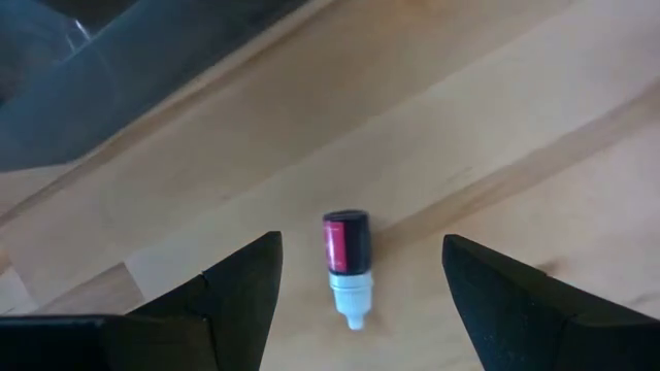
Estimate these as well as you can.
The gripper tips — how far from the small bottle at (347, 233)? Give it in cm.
2.1 cm
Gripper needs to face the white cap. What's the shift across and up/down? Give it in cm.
0.3 cm to the left and 2.7 cm down
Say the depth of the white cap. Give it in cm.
13.3 cm
